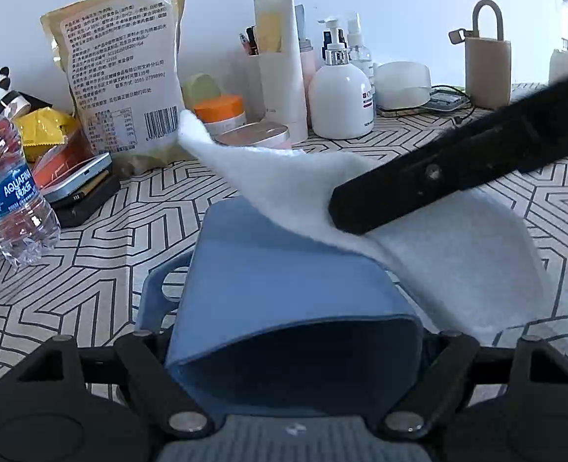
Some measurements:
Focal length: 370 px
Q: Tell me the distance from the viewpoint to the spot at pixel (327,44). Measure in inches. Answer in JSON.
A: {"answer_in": 14.9}
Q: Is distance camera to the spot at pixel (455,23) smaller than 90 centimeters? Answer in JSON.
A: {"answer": true}
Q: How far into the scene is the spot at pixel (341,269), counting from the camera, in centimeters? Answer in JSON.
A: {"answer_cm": 11.2}
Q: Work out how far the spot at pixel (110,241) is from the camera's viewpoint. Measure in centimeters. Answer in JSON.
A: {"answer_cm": 27.2}
